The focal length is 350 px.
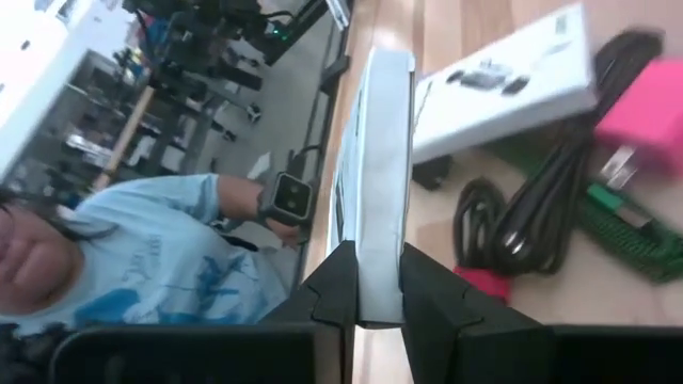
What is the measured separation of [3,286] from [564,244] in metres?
0.737

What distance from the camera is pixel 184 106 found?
3.571m

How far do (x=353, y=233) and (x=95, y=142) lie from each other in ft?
11.471

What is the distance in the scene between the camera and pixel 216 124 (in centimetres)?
368.9

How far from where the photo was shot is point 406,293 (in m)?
0.089

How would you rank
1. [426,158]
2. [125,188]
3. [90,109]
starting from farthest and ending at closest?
[90,109], [125,188], [426,158]

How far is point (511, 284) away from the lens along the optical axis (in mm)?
197

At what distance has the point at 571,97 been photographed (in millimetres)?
169

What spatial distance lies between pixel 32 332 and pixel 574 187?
77.9 cm

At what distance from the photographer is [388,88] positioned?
107mm

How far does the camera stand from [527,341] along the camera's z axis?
41mm

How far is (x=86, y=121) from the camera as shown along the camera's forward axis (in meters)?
3.013

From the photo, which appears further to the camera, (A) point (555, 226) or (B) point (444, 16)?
(B) point (444, 16)

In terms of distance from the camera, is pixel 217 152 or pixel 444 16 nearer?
pixel 444 16

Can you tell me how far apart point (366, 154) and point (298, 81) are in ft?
10.019

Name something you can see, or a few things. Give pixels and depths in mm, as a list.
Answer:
- white box (380, 192): 98 mm

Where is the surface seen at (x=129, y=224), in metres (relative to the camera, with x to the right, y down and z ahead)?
(-0.418, 0.057, 0.672)

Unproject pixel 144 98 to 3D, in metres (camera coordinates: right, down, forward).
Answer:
(-1.517, -0.738, 2.623)
